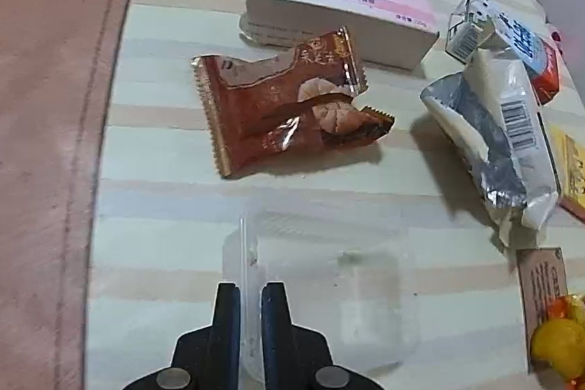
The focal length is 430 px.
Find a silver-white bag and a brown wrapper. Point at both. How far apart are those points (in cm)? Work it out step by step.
Silver-white bag: at (500, 137), depth ≈ 19.2 cm
Brown wrapper: at (286, 103), depth ≈ 18.0 cm
Difference across the image ≈ 11.5 cm
Depth difference = 19.2 − 18.0 = 1.2 cm
Straight-line distance = √(difference across the image² + depth difference²) = √(11.5² + 1.2²) = 11.6 cm
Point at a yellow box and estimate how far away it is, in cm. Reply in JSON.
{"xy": [583, 179], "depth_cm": 23.2}
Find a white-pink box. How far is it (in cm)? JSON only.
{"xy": [348, 13], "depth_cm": 20.7}
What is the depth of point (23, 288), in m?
0.157
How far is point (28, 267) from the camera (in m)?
0.160
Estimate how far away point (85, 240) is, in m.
0.170
